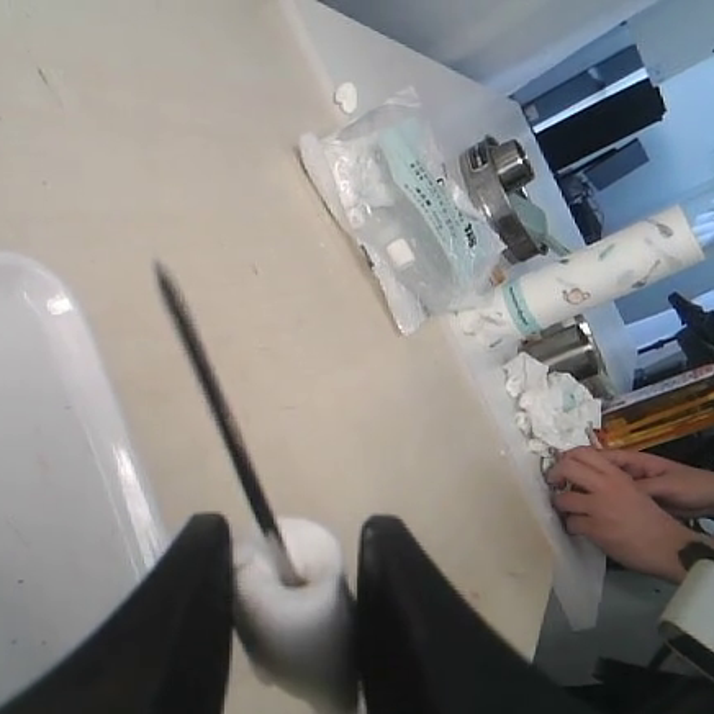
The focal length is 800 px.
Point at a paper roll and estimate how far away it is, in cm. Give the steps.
Pixel: (587, 279)
Endpoints: (564, 256), (587, 308)
Span in the image = √((587 − 564)² + (308 − 256)²) = 57 px
Physical span ≈ 6.2 cm
Distance from the camera = focal length × physical span / span in the image = 800 × 6.2 / 57 = 87.0 cm
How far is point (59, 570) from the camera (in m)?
0.31
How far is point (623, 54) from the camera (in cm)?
483.3
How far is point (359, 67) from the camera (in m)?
1.00
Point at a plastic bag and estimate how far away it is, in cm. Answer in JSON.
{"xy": [398, 197], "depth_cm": 78.5}
